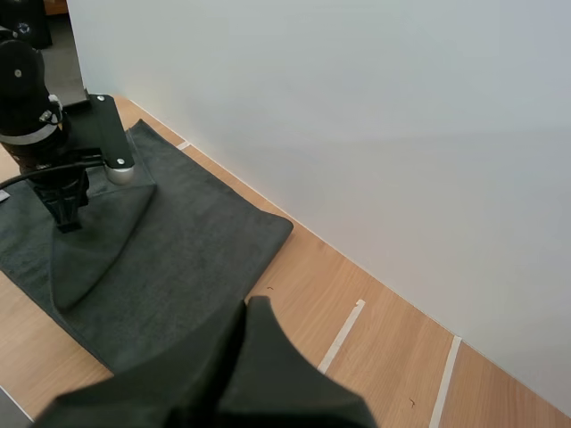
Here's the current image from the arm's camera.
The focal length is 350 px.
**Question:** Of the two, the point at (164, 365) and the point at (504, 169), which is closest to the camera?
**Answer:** the point at (164, 365)

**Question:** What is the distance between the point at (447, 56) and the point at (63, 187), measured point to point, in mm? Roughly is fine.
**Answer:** about 441 millimeters

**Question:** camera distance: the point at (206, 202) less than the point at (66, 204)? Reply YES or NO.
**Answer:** NO

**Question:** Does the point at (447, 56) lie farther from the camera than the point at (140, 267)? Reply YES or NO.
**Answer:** NO

